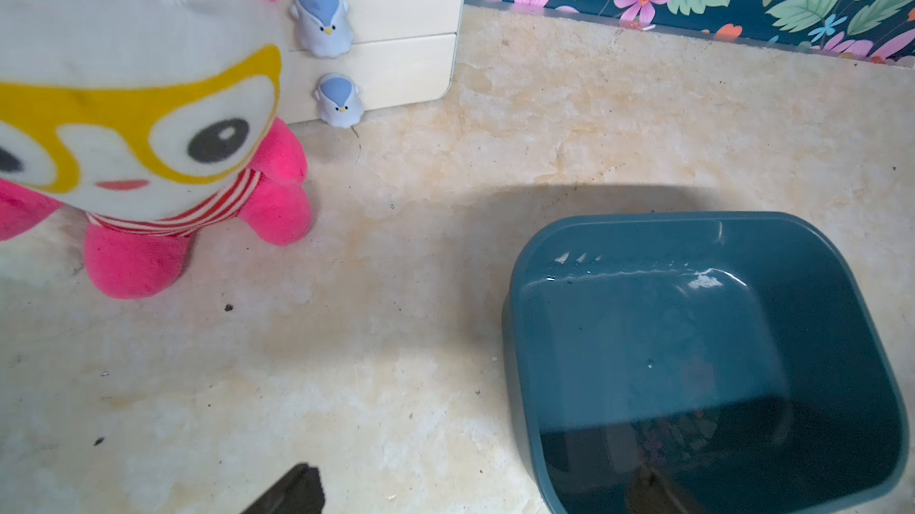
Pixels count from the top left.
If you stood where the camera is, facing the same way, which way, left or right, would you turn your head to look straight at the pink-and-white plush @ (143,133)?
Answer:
left
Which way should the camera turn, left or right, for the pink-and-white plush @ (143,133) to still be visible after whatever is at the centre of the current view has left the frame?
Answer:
left
